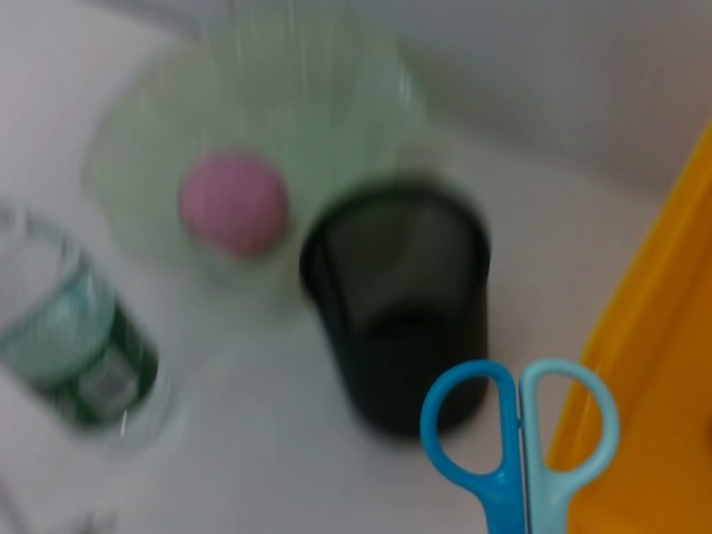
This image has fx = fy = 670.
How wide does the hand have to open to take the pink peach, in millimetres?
68 millimetres.
